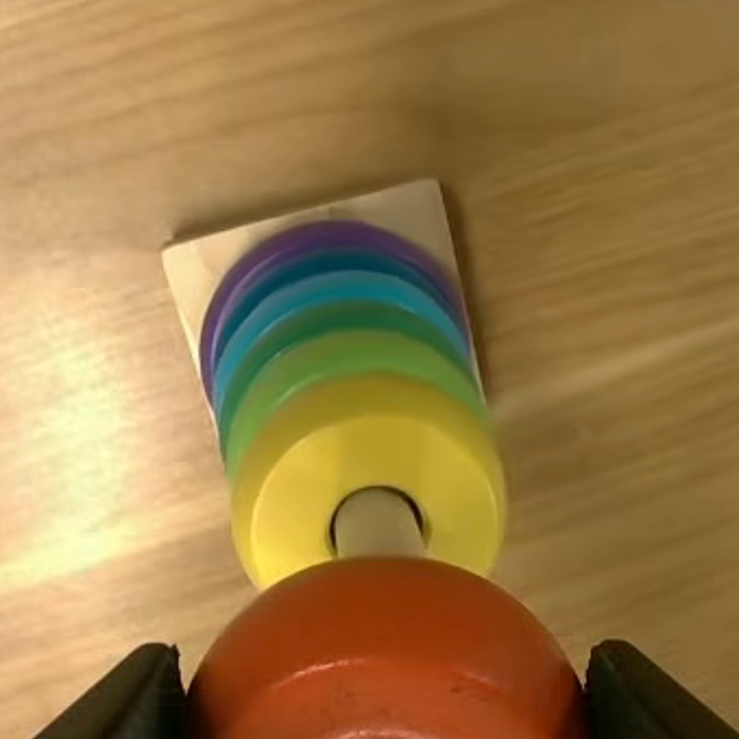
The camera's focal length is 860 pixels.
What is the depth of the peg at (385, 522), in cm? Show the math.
Physical size ≈ 1.5 cm
Edge pixels: (332, 522), (421, 522)
Size in the image = 421 - 332 = 89 px
Depth = focal length · physical size / size in the image = 860 · 1.5 / 89 = 14.5 cm
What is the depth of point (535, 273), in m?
0.279
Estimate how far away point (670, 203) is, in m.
0.277
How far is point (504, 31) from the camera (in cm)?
25.6
